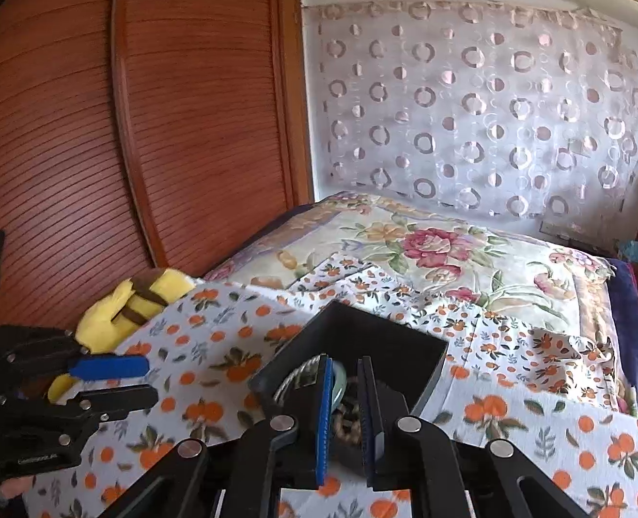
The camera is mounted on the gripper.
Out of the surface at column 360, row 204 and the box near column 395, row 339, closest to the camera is the box near column 395, row 339.
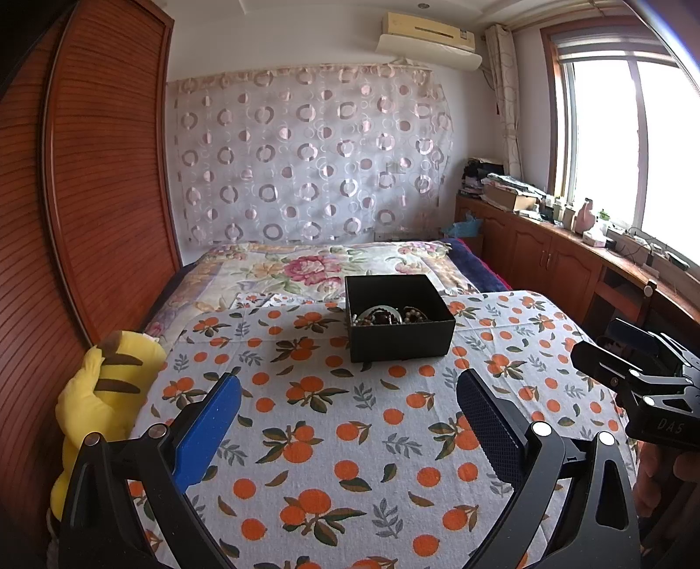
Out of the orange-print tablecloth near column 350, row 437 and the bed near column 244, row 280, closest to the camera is the orange-print tablecloth.
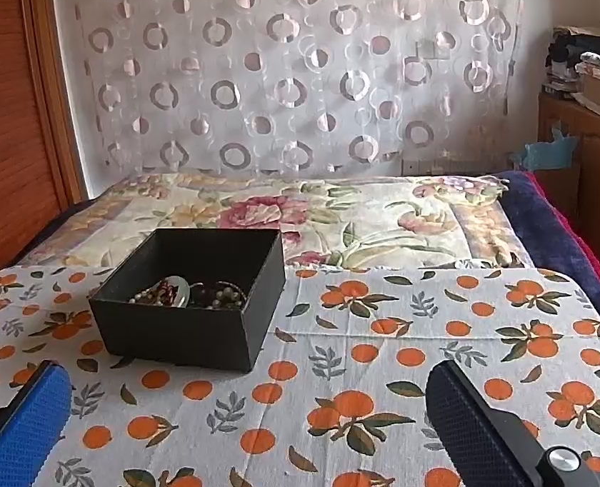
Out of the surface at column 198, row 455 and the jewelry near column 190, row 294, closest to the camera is the surface at column 198, row 455.
